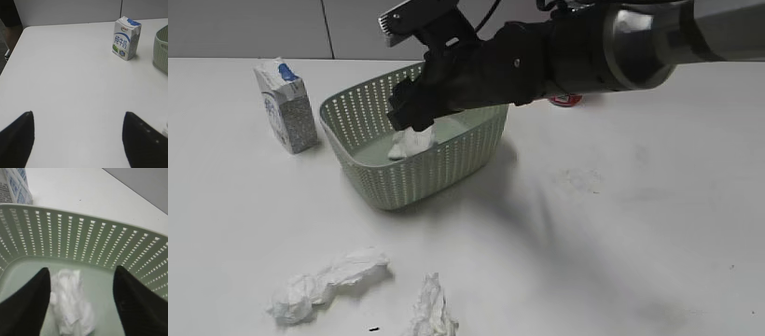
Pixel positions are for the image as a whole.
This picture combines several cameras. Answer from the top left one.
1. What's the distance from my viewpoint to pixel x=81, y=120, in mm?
391 millimetres
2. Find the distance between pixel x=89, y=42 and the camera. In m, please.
0.594 metres
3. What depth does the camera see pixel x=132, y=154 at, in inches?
4.2 inches
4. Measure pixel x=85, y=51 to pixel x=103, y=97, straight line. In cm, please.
19.6 centimetres
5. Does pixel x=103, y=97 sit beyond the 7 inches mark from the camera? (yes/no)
Yes
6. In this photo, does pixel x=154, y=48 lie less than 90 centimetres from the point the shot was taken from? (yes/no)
Yes
